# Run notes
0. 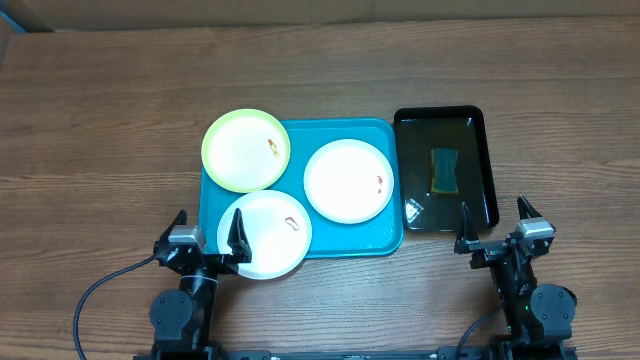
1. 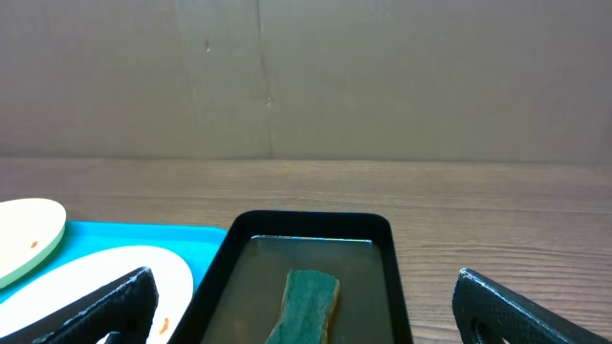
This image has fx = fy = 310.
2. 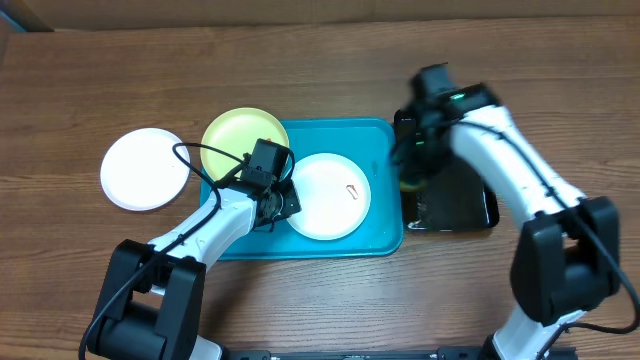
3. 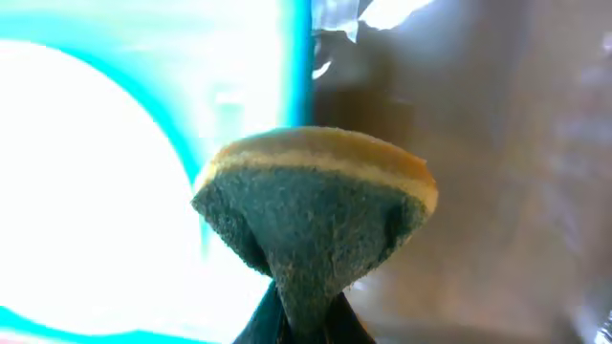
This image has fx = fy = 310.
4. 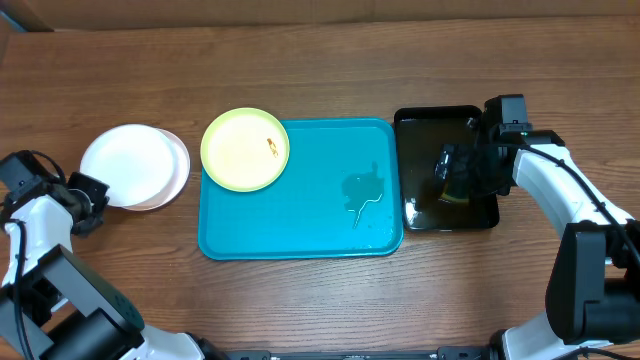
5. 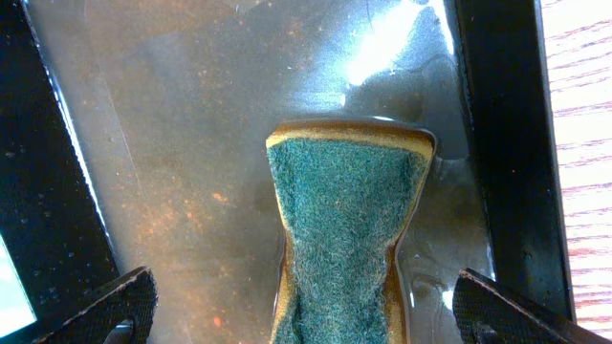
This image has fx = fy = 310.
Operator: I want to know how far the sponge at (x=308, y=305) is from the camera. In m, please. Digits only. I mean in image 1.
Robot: 0.281
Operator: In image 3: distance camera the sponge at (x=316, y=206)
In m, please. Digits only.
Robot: 0.069
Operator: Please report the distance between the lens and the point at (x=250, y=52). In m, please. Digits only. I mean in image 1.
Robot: 0.562
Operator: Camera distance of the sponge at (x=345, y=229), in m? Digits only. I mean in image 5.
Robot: 0.096
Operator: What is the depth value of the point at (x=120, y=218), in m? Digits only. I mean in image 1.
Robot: 0.473
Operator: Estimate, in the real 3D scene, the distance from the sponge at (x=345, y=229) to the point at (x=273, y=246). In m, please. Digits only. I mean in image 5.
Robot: 0.053
